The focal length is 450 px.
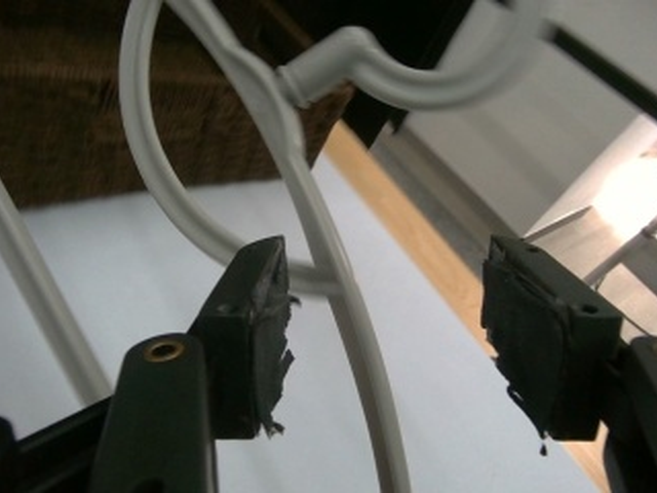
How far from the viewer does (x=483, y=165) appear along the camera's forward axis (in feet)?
5.753

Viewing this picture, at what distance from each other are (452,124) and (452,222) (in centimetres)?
40.9

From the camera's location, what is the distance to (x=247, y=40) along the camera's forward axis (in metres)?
0.553

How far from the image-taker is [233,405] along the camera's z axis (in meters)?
0.080

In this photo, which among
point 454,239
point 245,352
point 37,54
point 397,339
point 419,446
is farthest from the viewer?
point 454,239

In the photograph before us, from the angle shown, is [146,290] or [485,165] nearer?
[146,290]

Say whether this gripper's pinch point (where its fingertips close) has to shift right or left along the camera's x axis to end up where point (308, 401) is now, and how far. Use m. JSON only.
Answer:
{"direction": "left", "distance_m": 0.028}

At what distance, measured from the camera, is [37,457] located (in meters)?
0.065

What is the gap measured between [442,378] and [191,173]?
0.289m

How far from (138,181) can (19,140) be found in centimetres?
9.6

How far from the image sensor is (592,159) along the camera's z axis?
1483 millimetres

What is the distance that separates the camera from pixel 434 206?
1787 mm

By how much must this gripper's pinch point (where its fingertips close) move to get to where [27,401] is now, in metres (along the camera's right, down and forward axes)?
(-0.188, 0.083, 0.153)

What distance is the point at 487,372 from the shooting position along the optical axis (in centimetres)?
41.3

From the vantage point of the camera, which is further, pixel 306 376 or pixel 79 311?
pixel 306 376

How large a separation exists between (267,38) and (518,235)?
4.773ft

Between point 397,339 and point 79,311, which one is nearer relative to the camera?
point 79,311

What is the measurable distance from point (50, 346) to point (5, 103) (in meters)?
0.149

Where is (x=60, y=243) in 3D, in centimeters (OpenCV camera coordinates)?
(-19.7, -0.2, 33.7)

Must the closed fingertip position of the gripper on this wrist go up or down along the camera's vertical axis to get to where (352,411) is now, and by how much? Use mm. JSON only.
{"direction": "down", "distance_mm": 118}

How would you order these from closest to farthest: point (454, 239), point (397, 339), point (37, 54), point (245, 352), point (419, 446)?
point (245, 352) → point (419, 446) → point (397, 339) → point (37, 54) → point (454, 239)

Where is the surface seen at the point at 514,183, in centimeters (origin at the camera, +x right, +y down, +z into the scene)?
(71.9, -24.2, 168.9)

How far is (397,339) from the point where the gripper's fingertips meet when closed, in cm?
30.0

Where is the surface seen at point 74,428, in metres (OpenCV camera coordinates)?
(-0.038, 0.027, 0.068)

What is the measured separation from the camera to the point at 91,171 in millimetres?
347

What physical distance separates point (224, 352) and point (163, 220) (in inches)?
13.19

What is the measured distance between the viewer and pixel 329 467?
0.993 feet
